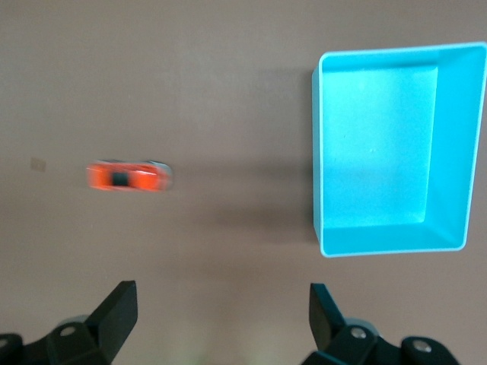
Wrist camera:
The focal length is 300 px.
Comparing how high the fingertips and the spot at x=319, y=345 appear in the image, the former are higher.
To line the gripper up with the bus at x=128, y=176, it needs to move 20 cm left.
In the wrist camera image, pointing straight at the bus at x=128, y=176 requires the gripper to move up.
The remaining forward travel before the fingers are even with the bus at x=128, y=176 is 39 cm.
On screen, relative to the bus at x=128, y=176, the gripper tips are lower.
